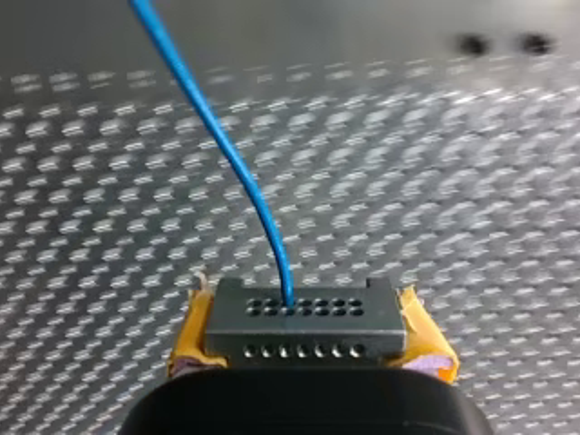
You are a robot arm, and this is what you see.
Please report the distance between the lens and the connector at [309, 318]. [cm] 12.4 centimeters
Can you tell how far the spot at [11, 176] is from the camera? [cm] 30.8 centimeters
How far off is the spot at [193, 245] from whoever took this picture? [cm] 32.6 centimeters
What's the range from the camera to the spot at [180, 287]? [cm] 34.1 centimeters
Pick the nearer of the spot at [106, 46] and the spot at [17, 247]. the spot at [106, 46]
